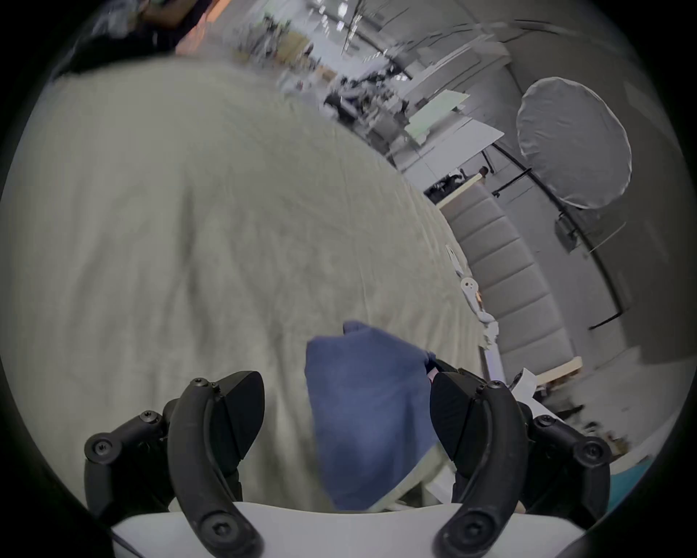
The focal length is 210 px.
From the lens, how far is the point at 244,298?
15.6 centimetres

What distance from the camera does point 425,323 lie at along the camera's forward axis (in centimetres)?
36.1

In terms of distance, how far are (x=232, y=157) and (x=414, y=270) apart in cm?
39.9

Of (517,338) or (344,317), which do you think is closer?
(344,317)

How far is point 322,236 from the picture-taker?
26.7 centimetres

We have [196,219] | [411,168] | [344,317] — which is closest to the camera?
[196,219]

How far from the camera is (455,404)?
0.241 ft

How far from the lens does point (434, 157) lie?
2.748m

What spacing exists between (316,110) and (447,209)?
3.118 ft

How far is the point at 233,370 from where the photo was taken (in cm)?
12.3

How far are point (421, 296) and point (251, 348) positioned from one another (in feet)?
1.125

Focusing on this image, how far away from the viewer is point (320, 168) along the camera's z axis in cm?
37.0

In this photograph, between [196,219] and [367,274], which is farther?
[367,274]

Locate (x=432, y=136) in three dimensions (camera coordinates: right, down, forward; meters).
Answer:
(1.548, -2.658, 3.015)

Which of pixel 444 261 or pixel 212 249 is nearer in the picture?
pixel 212 249

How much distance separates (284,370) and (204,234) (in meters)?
0.136

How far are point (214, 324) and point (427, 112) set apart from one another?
4691 millimetres

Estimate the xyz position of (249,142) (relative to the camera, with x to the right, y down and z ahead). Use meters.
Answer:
(-0.158, -0.219, 0.257)

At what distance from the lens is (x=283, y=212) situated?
0.237 metres

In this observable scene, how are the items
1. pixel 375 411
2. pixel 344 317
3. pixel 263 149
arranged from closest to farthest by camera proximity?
pixel 375 411
pixel 344 317
pixel 263 149

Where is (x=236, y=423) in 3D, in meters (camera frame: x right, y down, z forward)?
(-0.048, 0.061, 0.066)

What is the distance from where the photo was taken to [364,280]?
0.937ft

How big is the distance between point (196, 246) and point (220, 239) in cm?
2.5
